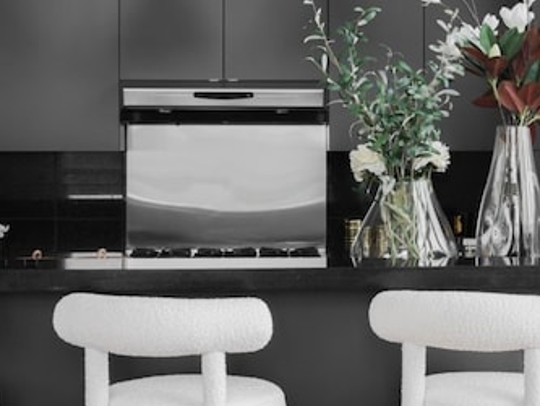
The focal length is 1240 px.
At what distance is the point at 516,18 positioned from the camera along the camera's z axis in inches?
122

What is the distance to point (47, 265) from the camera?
3098 mm

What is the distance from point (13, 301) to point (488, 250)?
3.98 ft

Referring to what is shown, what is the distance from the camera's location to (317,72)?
5.18m

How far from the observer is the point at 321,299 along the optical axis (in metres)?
3.14

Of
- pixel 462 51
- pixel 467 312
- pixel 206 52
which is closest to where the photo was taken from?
pixel 467 312

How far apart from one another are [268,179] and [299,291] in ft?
7.58

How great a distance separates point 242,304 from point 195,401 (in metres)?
0.25

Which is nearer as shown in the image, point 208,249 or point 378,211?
point 378,211

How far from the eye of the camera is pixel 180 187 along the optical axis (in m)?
5.37

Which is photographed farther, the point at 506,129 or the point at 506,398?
the point at 506,129

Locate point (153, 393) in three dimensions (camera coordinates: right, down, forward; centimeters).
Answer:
(-26, 42, 276)

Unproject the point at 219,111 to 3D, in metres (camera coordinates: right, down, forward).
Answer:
(-0.21, -0.38, 5.16)

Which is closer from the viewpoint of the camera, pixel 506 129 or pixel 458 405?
pixel 458 405

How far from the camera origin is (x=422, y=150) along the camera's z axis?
10.4ft

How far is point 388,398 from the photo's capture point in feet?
10.4

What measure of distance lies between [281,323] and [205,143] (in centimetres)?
231

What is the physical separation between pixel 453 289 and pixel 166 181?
257 cm

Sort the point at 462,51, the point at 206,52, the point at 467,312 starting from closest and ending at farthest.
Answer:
1. the point at 467,312
2. the point at 462,51
3. the point at 206,52

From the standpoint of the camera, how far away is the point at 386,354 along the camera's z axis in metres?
3.15

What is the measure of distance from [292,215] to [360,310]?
7.44 feet

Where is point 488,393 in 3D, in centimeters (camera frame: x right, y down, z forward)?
(47, 41, 267)

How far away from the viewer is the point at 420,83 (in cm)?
317
